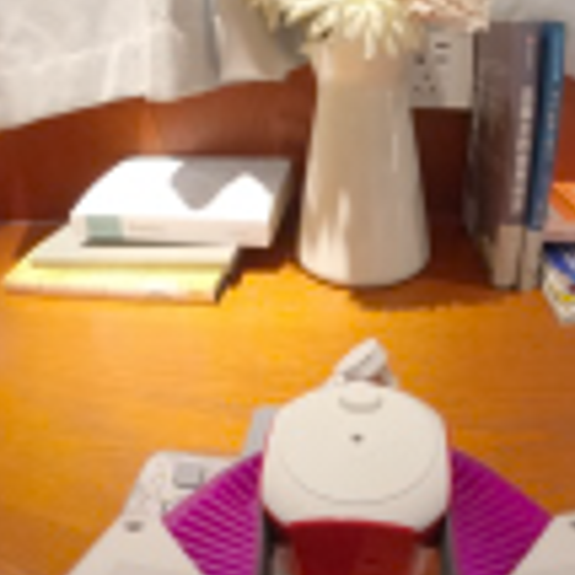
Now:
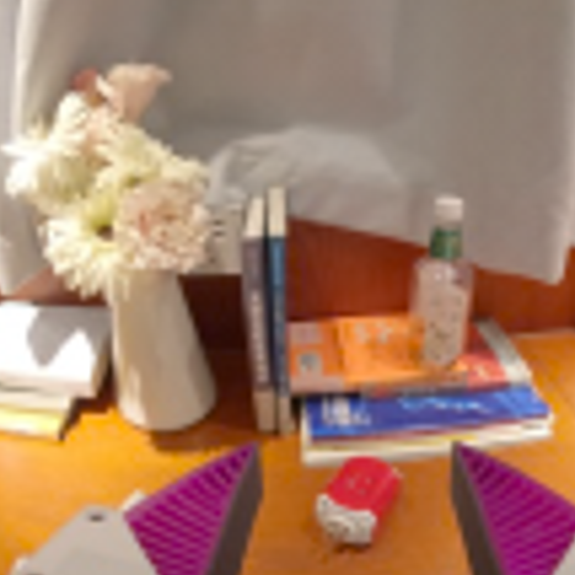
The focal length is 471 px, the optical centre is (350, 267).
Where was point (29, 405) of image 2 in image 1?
[170, 261]
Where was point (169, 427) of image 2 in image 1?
[375, 280]
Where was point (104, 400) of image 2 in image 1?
[280, 253]
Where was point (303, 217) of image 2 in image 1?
hidden
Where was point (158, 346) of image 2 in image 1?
[381, 166]
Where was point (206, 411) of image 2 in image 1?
[422, 264]
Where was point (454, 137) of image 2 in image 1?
out of view
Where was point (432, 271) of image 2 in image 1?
out of view
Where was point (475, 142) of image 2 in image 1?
out of view
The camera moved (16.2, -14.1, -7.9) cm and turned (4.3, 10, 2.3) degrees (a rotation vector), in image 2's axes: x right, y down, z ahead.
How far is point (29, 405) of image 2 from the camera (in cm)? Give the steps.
Same point in image 1: (170, 261)
Lens distortion: too large to triangulate
Depth ~ 47.0 cm
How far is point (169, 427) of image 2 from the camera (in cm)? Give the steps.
Same point in image 1: (375, 280)
Lens distortion: too large to triangulate
Depth ~ 49.6 cm
